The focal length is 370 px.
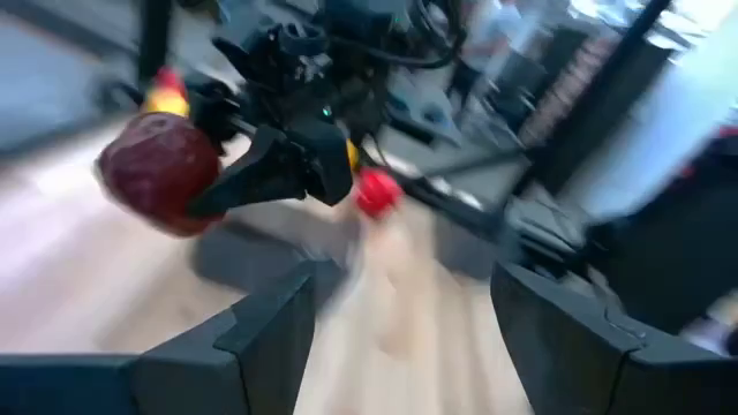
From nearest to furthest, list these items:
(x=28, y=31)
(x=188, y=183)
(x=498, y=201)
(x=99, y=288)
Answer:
(x=188, y=183) < (x=99, y=288) < (x=498, y=201) < (x=28, y=31)

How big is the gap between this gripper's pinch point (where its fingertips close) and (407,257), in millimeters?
553

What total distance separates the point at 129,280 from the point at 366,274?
306 mm

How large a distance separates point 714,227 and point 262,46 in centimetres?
86.8

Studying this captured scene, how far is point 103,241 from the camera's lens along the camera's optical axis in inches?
16.66

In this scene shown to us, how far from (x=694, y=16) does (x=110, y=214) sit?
4.282 meters

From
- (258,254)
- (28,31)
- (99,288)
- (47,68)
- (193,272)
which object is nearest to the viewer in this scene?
(99,288)

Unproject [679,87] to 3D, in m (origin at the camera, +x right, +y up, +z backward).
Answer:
(2.595, 1.051, -3.116)

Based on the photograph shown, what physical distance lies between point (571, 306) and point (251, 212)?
1.787 ft

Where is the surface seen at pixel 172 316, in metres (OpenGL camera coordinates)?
(-0.209, -0.110, -0.388)

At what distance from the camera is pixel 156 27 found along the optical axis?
36.84 inches

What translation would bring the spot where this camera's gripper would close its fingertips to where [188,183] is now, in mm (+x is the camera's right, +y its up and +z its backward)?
(-133, 38, -140)

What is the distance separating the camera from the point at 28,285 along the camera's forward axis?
13.87 inches

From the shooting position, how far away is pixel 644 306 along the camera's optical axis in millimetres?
786

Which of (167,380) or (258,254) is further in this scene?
(258,254)

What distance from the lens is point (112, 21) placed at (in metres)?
2.926

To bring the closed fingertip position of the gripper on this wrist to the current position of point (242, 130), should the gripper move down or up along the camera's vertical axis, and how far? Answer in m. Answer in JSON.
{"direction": "up", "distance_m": 0.093}

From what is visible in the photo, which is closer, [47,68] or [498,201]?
[498,201]

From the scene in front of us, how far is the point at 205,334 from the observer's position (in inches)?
2.51

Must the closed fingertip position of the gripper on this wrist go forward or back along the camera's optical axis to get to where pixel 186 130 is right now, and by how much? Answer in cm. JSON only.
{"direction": "forward", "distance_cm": 14.4}

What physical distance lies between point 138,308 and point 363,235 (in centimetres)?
35.8

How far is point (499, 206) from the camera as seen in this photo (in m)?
0.830

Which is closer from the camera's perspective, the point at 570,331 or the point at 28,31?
the point at 570,331

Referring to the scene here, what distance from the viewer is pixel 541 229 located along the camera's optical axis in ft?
3.026

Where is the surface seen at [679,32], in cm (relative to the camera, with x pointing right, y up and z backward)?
(260.4, 151.4, -312.9)

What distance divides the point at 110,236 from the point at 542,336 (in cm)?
49.1

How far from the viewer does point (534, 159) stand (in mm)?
741
